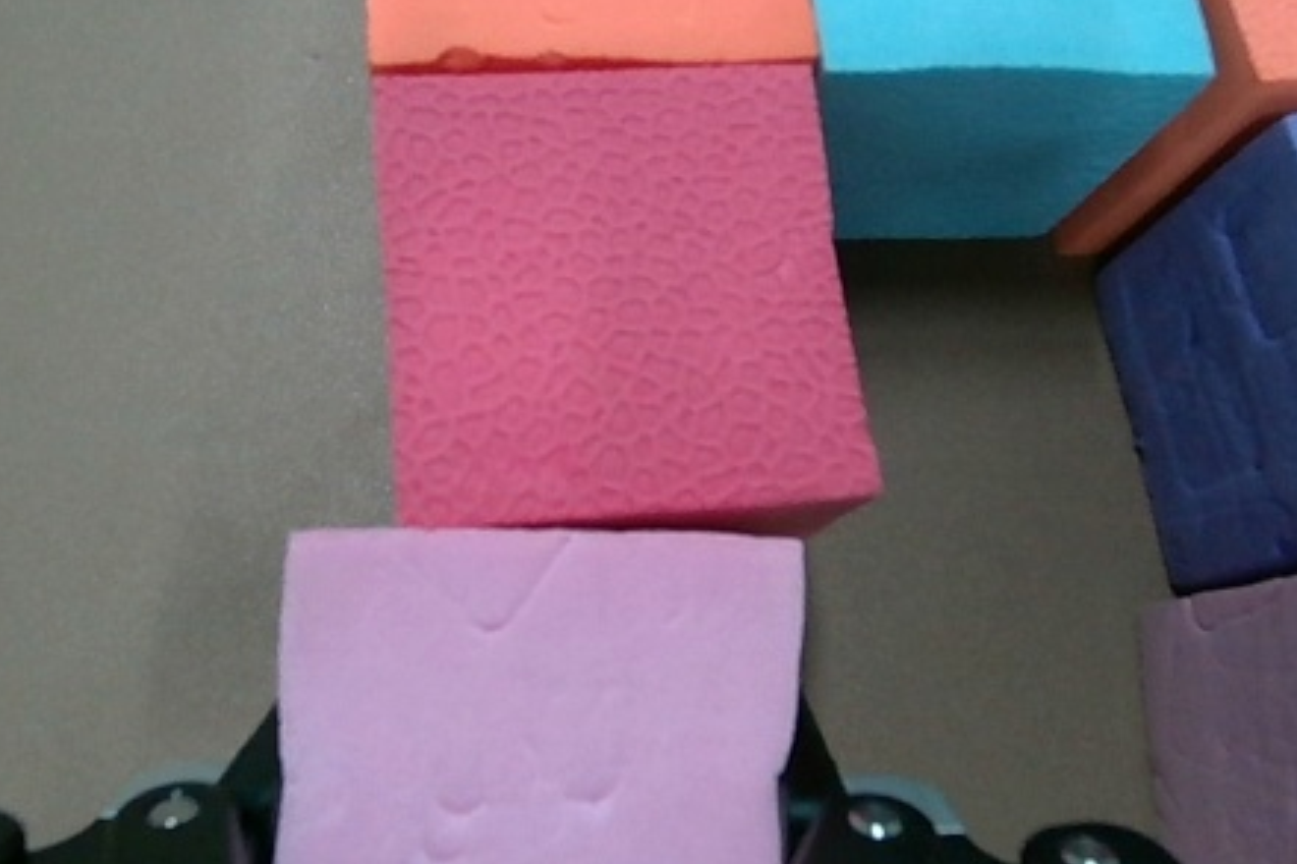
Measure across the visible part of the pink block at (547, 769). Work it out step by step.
Real size ≈ 5.3 cm
Edge pixels: (284, 769), (779, 769)
Apparent size = 779 - 284 = 495 px
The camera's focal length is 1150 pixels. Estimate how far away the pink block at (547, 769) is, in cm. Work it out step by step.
Depth = focal length * real size / apparent size = 1150 * 5.3 / 495 = 12.3 cm
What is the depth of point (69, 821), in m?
0.170
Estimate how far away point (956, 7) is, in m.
0.163
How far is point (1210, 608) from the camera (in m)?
0.175
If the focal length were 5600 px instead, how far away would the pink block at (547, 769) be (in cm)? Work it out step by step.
Depth = focal length * real size / apparent size = 5600 * 5.3 / 495 = 60.0 cm
